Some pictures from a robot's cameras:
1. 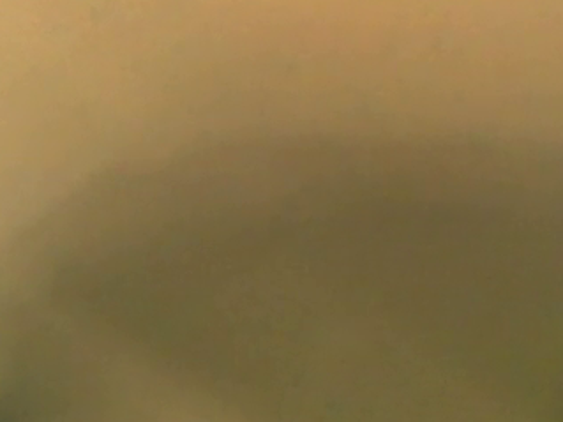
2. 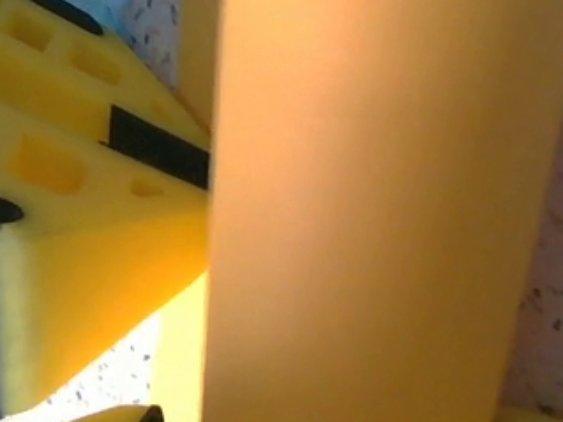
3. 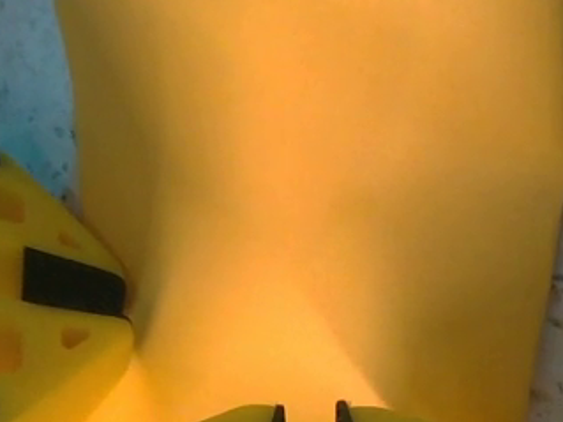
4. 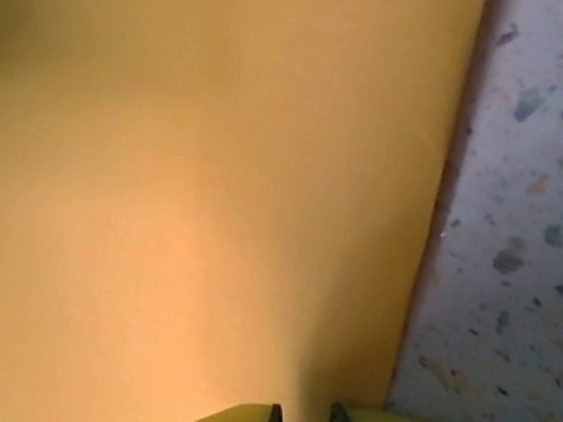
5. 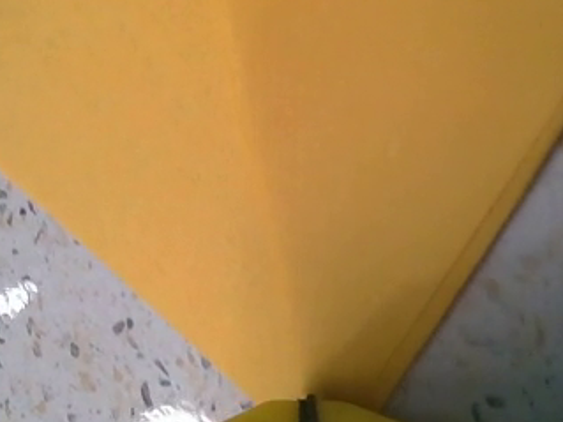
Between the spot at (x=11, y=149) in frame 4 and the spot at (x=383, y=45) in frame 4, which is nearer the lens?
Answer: the spot at (x=383, y=45) in frame 4
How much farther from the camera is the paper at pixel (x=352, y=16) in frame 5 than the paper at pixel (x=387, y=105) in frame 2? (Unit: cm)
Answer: 2.0 cm
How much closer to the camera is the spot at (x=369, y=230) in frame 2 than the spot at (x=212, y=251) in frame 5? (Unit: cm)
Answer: 3.5 cm
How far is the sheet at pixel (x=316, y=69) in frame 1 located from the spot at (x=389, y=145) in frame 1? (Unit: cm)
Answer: 1.4 cm
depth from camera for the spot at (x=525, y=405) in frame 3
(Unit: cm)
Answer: 9.4 cm
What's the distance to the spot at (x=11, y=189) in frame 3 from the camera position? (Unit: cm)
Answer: 13.8 cm
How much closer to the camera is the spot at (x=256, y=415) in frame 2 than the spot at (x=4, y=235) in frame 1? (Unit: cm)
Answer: 2.0 cm
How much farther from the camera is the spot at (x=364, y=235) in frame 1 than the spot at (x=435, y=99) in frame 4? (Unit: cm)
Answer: 2.2 cm
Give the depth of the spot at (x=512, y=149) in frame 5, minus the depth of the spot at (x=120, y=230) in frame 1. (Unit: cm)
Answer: -2.3 cm
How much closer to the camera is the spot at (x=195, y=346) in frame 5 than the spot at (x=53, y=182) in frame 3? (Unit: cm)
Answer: 4.6 cm
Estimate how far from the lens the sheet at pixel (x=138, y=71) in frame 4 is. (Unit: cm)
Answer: 9.1 cm
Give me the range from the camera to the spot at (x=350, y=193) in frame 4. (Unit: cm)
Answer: 8.1 cm
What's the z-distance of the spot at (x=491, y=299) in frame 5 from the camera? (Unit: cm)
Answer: 8.0 cm
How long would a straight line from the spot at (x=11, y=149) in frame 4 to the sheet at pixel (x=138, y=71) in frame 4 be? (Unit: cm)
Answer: 2.6 cm
